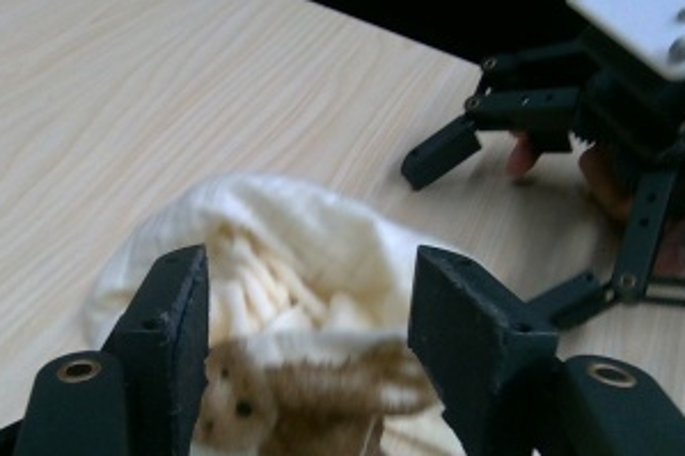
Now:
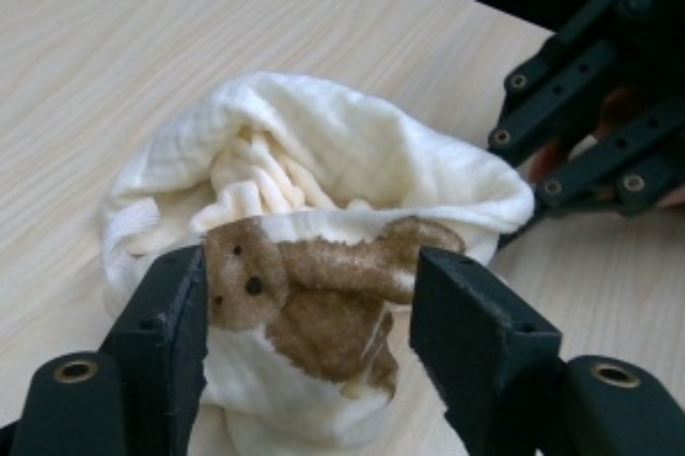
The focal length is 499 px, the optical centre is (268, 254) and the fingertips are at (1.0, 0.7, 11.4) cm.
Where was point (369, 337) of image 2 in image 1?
[361, 449]
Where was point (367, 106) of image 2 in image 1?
[343, 209]
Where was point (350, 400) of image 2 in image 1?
out of view
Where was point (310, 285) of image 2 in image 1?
[299, 410]
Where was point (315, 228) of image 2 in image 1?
[300, 348]
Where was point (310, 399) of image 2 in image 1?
out of view
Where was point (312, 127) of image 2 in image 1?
[290, 228]
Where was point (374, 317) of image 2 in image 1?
[364, 429]
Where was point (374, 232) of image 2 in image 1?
[358, 352]
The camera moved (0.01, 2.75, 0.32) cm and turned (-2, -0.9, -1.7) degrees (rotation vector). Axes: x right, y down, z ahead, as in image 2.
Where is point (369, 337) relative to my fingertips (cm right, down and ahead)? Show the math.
Same point in image 1: (361, 449)
Lens distortion: small
Corrected for the turn = (361, 449) rotated by (2, 0.9, 1.7) degrees = (362, 432)
Parallax in y = 432 - 337 = 95 px
Pixels from centre = 432 - 254 = 178 px
Depth = (focal length * move down - pixels from centre * move ahead) / parallax = (499 * 2.75 - 178 * 0.32) / 95 = (1372.25 - 56.96) / 95 = 1315.29 / 95 = 13.8 cm
Right of the camera = (x - centre x) * depth / focal length = (369 - 268) * 13.8 / 499 = 2.8 cm
Down from the camera = (y - centre y) * depth / focal length = (337 - 254) * 13.8 / 499 = 2.3 cm
Offset = (right, down, depth) - fingertips = (2.8, 2.3, 13.8) - (1.0, 0.7, 11.4) = (1.8, 1.6, 2.4) cm
Between the fingers? no
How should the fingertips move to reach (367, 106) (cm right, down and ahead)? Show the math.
Same point in image 1: (343, 209)
Lens distortion: small
Corrected for the turn = (343, 209) rotated by (2, 0.9, 1.7) degrees = (353, 194)
Parallax in y = 194 - 106 = 88 px
Pixels from centre = 194 - 254 = -60 px
Depth = (focal length * move down - pixels from centre * move ahead) / parallax = (499 * 2.75 - (-60) * 0.32) / 88 = (1372.25 - (-19.2)) / 88 = 1391.45 / 88 = 15.8 cm
Right of the camera = (x - centre x) * depth / focal length = (367 - 268) * 15.8 / 499 = 3.1 cm
Down from the camera = (y - centre y) * depth / focal length = (106 - 254) * 15.8 / 499 = -4.7 cm
Offset = (right, down, depth) - fingertips = (3.1, -4.7, 15.8) - (1.0, 0.7, 11.4) = (2.1, -5.4, 4.4) cm
Between the fingers? no
